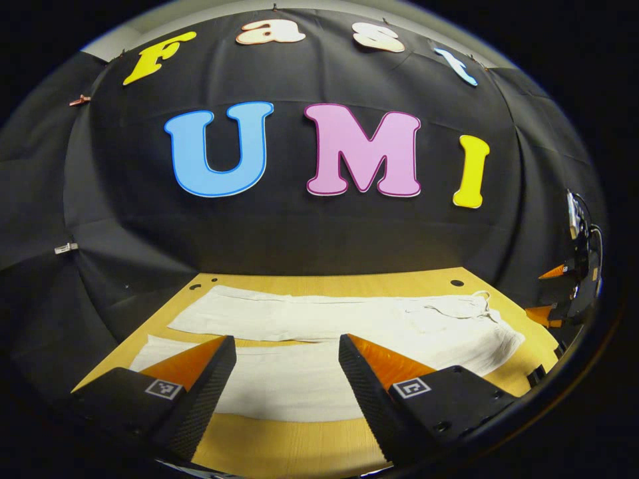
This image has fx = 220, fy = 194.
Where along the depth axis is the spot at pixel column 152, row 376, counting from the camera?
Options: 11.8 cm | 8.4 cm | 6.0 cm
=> 6.0 cm
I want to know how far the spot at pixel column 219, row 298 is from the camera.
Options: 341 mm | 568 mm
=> 568 mm
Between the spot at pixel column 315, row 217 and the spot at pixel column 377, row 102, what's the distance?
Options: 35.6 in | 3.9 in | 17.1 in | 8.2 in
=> 17.1 in
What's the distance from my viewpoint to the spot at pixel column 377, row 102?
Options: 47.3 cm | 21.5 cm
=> 47.3 cm
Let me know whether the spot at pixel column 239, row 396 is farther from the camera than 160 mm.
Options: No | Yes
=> Yes
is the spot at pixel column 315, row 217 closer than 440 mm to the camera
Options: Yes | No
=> No
